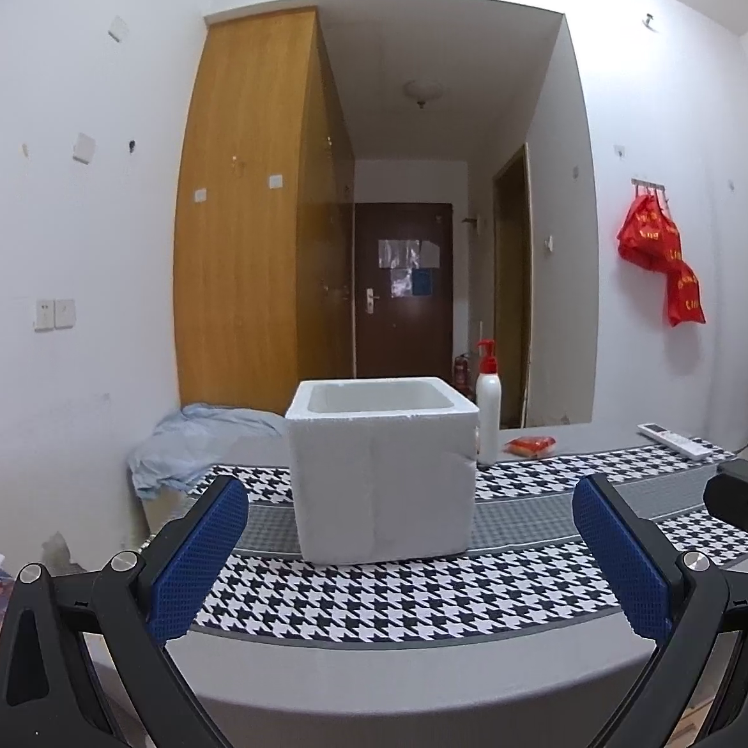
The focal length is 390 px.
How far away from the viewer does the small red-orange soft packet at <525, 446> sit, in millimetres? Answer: 641 mm
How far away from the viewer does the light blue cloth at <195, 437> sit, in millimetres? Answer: 1310 mm
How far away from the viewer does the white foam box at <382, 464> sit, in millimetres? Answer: 346 mm
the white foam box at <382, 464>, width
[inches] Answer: 6.8 in
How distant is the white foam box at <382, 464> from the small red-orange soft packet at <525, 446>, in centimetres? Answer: 37.2 cm
